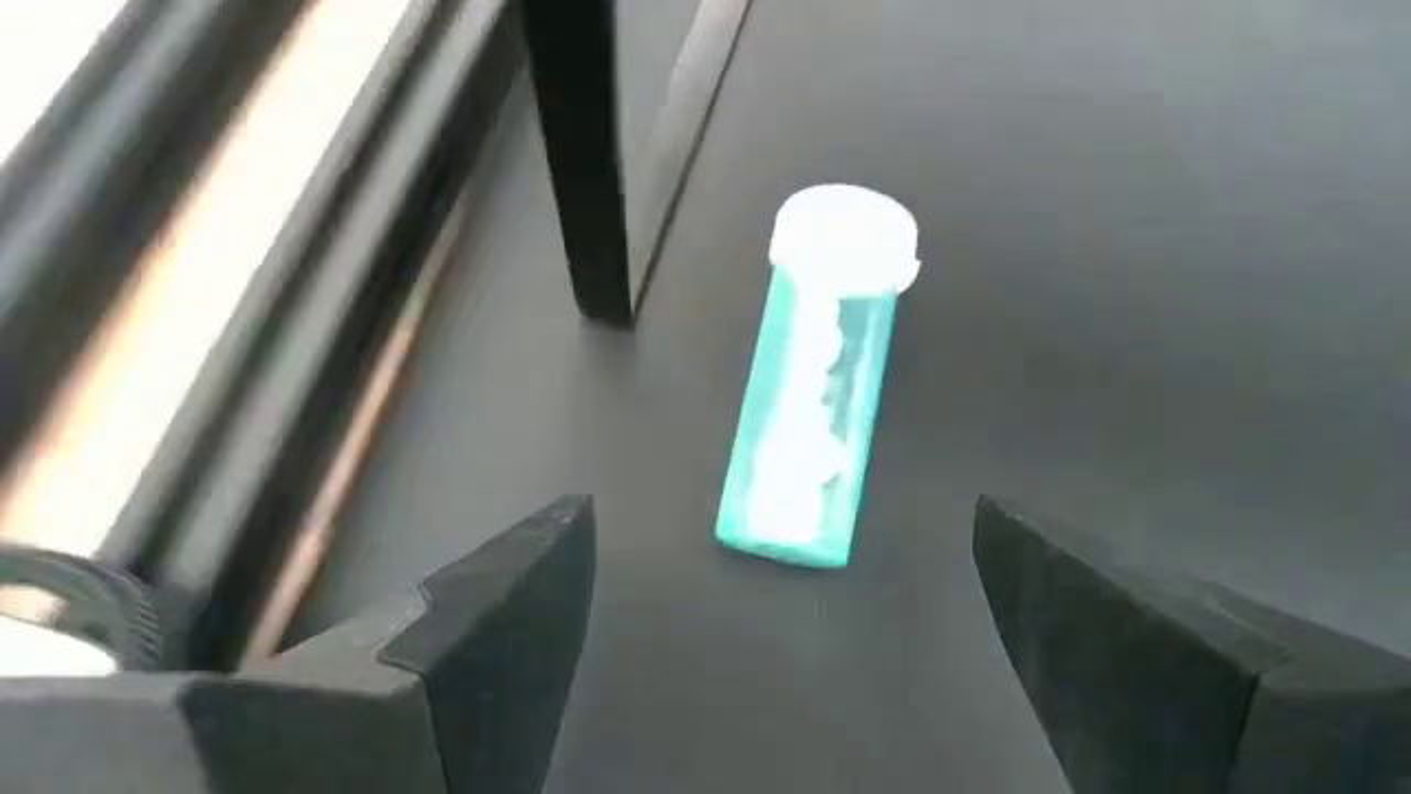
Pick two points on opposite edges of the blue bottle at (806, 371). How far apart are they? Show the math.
Real span ≈ 2.2 cm
Opposite edges: (754, 361), (880, 386)
Span in the image = √((880 − 754)² + (386 − 361)²) = 128 px
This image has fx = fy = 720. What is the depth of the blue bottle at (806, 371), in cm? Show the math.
Distance = focal length × real span ÷ span in the image = 720 × 2.2 ÷ 128 = 12.4 cm
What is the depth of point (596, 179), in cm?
10.2
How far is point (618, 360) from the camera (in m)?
0.132
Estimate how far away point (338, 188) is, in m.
0.120
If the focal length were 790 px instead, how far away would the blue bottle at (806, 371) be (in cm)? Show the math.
Distance = focal length × real span ÷ span in the image = 790 × 2.2 ÷ 128 = 13.6 cm
